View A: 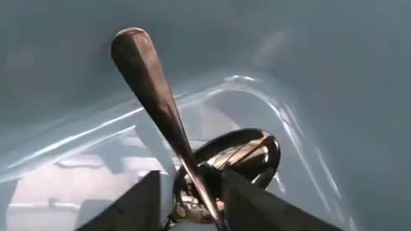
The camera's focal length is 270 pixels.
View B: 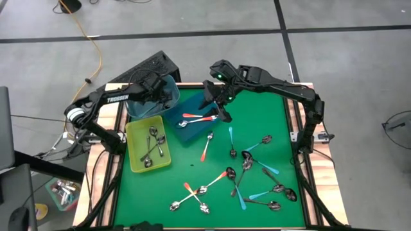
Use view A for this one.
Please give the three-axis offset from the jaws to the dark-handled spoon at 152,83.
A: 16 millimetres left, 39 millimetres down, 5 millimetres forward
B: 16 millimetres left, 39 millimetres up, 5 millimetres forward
B: 16 millimetres left, 39 millimetres up, 5 millimetres forward
